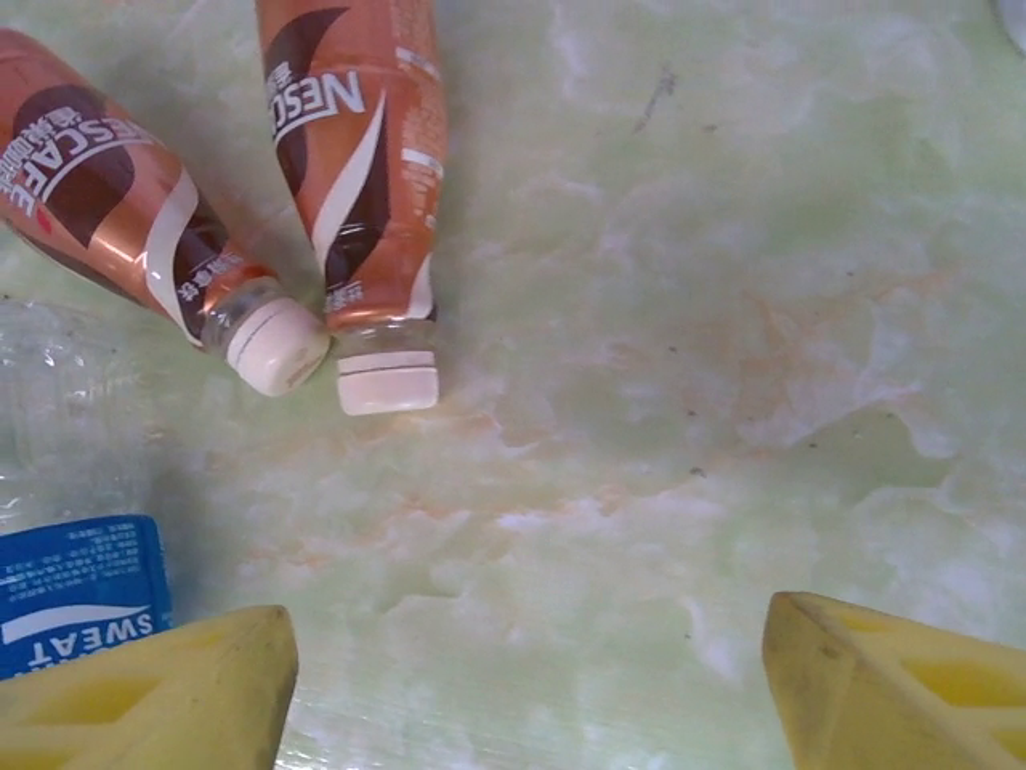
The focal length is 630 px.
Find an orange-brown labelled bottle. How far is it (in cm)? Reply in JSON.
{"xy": [93, 191], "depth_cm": 19.7}
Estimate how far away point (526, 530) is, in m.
0.209
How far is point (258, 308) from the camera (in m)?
0.203
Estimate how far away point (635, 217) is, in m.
0.221
